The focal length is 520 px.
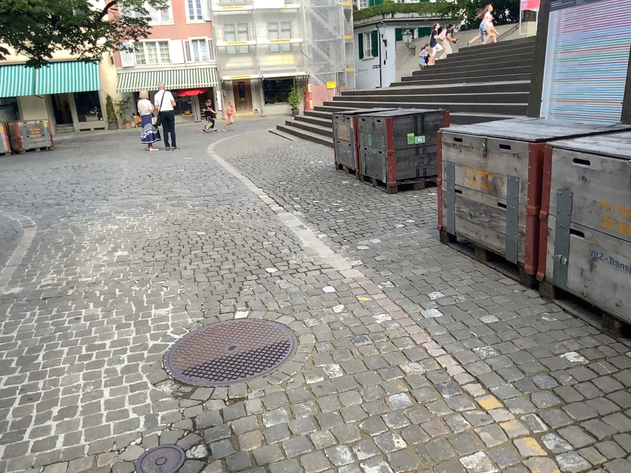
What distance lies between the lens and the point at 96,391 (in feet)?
8.43

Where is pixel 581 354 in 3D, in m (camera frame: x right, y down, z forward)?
(1.33, 0.58, 2.57)

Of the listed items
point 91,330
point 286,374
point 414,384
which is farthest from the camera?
point 91,330

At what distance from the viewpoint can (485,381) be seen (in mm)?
2422

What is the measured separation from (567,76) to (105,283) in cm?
396

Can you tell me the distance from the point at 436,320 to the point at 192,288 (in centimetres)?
177

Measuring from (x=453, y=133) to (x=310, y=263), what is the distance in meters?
1.50

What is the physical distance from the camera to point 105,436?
7.31ft

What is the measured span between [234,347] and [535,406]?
1550mm

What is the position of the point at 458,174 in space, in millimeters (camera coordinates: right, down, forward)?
(1134, -473, 3998)

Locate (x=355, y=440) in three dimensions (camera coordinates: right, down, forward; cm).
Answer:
(18, 82, 210)

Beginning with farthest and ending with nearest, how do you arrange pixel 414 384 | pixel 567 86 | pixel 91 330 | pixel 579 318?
pixel 567 86 > pixel 91 330 > pixel 579 318 > pixel 414 384

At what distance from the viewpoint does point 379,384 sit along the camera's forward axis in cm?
247

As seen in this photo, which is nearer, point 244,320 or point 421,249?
point 244,320

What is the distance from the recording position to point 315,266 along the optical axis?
4141 millimetres

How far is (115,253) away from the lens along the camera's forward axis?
467 cm

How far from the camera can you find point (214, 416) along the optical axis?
2.32m

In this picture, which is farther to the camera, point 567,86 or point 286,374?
point 567,86

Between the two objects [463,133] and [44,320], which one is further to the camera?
[463,133]

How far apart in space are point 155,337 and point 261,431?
3.80 feet

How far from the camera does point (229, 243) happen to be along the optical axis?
4848 mm

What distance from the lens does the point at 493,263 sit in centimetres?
379

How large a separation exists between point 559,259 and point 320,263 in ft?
5.86
